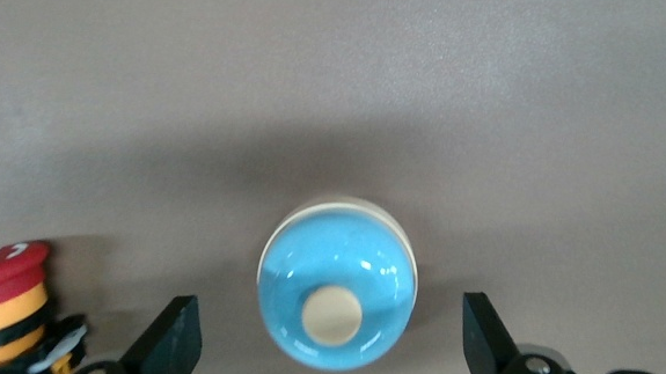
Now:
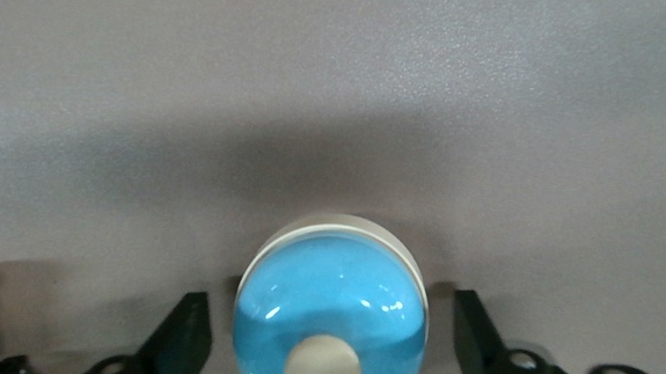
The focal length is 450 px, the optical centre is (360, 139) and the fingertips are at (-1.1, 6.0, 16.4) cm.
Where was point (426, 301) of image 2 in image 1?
[416, 268]
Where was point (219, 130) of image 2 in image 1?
[244, 127]
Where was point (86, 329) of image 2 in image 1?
[134, 292]
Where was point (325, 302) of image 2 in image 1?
[333, 263]
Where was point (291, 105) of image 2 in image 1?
[304, 107]
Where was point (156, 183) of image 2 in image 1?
[192, 171]
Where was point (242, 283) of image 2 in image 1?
[265, 251]
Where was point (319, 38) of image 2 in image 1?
[326, 52]
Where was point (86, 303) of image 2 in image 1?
[134, 271]
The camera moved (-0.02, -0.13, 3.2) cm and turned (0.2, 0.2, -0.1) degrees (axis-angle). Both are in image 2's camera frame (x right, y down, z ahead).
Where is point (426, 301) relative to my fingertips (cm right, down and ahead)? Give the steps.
Match in image 1: (416, 268)
Lens distortion: small
Corrected for the turn = (416, 268) rotated by (-0.2, -0.2, 0.1) degrees = (414, 270)
Shift in y = 270 - 301 = -31 px
Pixels from centre = 270 - 139 = 131 px
Depth = (focal length × move down - pixels from centre × move ahead) / shift = (450 × (-0.13) - 131 × 3.2) / (-31) = (-58.5 - 419.2) / (-31) = -477.7 / (-31) = 15.4 cm
Right of the camera = (x - centre x) × depth / focal length = (426 - 360) × 15.4 / 450 = 2.3 cm
Down from the camera = (y - centre y) × depth / focal length = (301 - 139) × 15.4 / 450 = 5.5 cm
Offset = (right, down, depth) - fingertips = (2.3, 5.5, 15.4) - (-1.1, 6.0, 16.4) = (3.4, -0.5, -1.0) cm
Between the fingers? maybe
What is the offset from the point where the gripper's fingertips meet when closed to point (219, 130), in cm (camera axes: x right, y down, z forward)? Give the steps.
Match in image 1: (244, 127)
Lens distortion: small
Corrected for the turn = (244, 127) rotated by (-0.2, -0.2, 0.1) degrees = (242, 128)
Shift in x = 242 - 219 = 23 px
Pixels from centre = 242 - 360 = -118 px
Depth = (focal length × move right - pixels from centre × move ahead) / shift = (450 × (-0.02) - (-118) × 3.2) / 23 = (-9 - (-377.6)) / 23 = 368.6 / 23 = 16.0 cm
Right of the camera = (x - centre x) × depth / focal length = (219 - 360) × 16.0 / 450 = -5.0 cm
Down from the camera = (y - centre y) × depth / focal length = (130 - 139) × 16.0 / 450 = -0.3 cm
Offset = (right, down, depth) - fingertips = (-5.0, -0.3, 16.0) - (-1.1, 6.0, 16.4) = (-3.9, -6.3, -0.4) cm
Between the fingers? no
